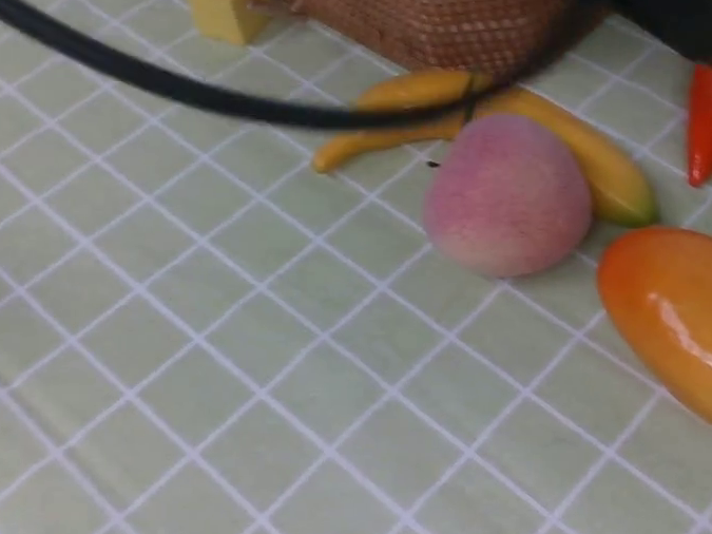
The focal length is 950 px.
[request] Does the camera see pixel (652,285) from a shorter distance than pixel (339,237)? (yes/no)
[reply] Yes
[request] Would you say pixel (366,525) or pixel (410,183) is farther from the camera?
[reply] pixel (410,183)
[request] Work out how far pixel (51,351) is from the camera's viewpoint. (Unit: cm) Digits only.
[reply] 49.5
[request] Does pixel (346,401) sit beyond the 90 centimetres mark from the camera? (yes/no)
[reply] No
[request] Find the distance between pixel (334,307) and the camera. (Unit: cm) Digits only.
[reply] 48.4
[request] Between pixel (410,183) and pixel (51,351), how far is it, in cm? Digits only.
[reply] 20.1
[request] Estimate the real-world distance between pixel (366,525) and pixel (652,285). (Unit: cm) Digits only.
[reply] 15.9
